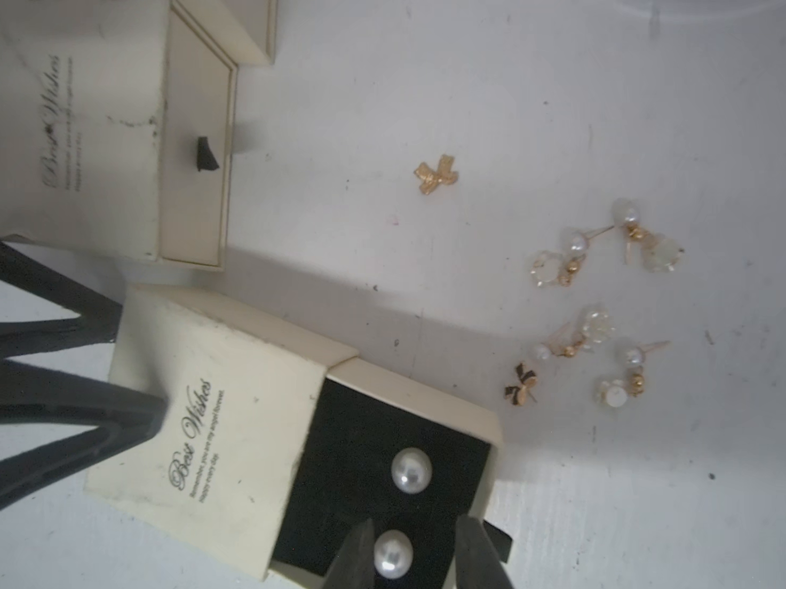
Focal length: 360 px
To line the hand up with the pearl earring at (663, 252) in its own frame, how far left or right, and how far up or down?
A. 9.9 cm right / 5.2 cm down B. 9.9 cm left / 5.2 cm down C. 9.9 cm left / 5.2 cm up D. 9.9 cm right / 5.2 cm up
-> D. 9.9 cm right / 5.2 cm up
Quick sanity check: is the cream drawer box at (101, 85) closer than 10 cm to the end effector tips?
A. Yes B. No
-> B. No
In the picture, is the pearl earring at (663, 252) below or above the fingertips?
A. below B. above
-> B. above
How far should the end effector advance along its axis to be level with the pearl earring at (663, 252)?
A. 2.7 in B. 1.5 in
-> A. 2.7 in
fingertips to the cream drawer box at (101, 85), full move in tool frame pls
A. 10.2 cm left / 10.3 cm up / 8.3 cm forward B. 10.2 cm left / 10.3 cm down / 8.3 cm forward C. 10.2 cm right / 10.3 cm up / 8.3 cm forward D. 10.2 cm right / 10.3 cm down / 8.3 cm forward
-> A. 10.2 cm left / 10.3 cm up / 8.3 cm forward
